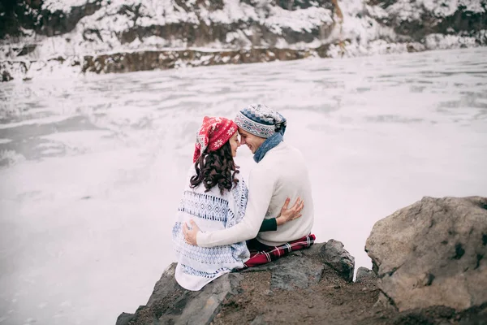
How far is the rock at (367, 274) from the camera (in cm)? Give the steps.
Edge pixels: (355, 277), (376, 277)
Physical size ≈ 14.6 cm
Size in pixels = 376 - 355 = 21 px
Focal length ≈ 380 px
Distance from the camera = focal length × physical size / size in pixels = 380 × 14.6 / 21 = 264.2 cm
